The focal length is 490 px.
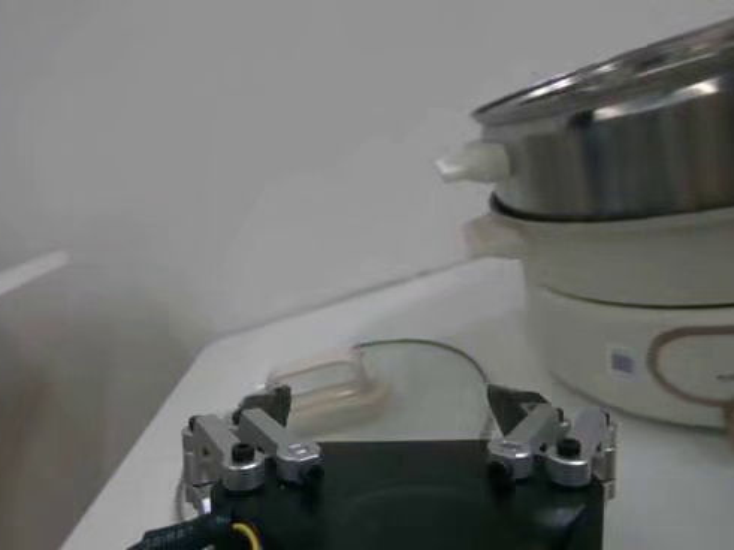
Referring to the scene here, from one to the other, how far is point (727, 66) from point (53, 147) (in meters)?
0.783

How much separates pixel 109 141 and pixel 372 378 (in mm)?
535

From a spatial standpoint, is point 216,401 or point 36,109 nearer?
point 216,401

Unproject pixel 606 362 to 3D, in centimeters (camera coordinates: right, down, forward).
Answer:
(15.6, 5.7, 32.0)

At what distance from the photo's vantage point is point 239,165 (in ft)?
2.292

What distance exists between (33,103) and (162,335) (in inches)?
14.87

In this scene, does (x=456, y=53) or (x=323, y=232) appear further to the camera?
(x=323, y=232)

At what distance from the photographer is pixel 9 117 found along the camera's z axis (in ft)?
2.252

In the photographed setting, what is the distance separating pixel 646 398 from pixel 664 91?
183 millimetres

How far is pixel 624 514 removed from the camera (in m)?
0.269

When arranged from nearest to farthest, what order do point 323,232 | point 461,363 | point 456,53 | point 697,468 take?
point 697,468 < point 461,363 < point 456,53 < point 323,232

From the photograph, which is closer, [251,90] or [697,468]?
[697,468]

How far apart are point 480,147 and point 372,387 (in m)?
0.212

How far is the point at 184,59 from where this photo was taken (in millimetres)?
658

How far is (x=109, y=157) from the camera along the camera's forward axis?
0.700 m

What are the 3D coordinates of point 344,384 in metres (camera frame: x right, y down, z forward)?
(-0.019, 0.094, 0.420)

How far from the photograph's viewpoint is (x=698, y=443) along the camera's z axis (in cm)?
29.7

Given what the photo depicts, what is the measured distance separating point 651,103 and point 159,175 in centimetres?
64.4

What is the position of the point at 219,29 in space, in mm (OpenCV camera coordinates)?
(-195, -324, 646)

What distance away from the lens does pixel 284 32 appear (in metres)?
0.645

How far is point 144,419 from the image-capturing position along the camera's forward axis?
0.834 metres

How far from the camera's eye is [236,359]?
663 millimetres

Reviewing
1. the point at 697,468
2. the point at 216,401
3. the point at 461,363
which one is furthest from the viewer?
the point at 216,401
